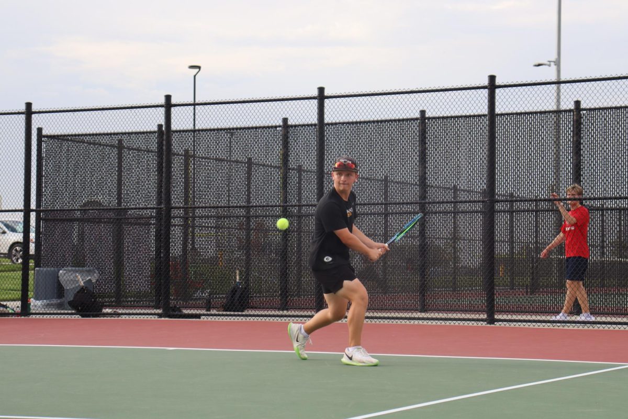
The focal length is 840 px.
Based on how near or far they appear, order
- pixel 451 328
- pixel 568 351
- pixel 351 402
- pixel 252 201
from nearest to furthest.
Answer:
pixel 351 402 < pixel 568 351 < pixel 451 328 < pixel 252 201

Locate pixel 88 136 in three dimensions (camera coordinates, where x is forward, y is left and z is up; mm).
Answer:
(13047, 3524, 1131)

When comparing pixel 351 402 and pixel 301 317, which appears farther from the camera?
pixel 301 317

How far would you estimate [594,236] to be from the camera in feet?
37.0

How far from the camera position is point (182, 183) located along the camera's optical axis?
12562mm

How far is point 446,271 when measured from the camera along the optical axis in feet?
39.4

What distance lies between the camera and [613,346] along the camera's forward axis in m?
8.54

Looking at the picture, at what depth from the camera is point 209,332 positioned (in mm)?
10102

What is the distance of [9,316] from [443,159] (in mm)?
6797

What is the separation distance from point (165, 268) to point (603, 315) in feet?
19.7

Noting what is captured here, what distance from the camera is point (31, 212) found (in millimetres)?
12602

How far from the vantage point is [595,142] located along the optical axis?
10961 mm

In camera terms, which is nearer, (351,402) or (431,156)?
(351,402)

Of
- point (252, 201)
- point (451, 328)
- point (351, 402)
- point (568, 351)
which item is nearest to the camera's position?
point (351, 402)

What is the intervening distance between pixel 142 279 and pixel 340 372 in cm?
646

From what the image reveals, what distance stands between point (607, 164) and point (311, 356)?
5317 millimetres

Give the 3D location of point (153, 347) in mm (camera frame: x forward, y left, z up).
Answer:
(8648, 1659, -1426)

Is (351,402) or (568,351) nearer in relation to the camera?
(351,402)

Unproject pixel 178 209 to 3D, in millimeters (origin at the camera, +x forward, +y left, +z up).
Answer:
(12297, 1990, -4)

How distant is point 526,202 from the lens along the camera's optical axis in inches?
460

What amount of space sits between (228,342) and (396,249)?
147 inches

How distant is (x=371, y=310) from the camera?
37.9 ft

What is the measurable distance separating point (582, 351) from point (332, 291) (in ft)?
8.93
